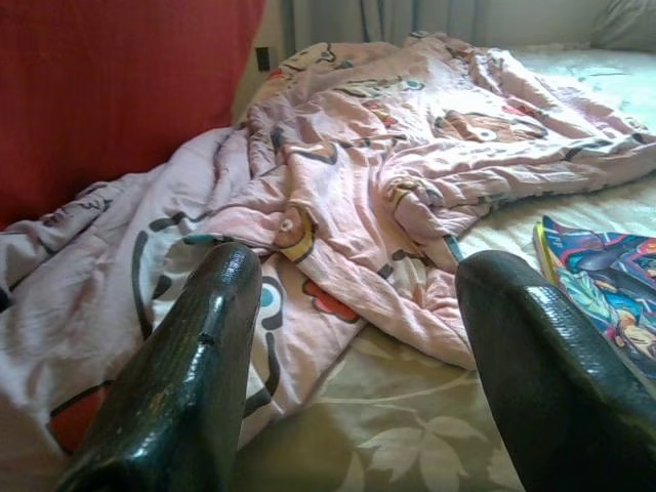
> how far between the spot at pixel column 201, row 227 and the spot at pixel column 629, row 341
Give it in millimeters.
381
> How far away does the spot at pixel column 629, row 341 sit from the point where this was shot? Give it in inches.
13.1
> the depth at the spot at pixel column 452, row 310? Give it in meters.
0.359
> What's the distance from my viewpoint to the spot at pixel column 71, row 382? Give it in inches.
11.3
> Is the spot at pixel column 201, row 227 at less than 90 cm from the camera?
yes
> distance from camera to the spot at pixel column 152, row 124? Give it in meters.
0.513
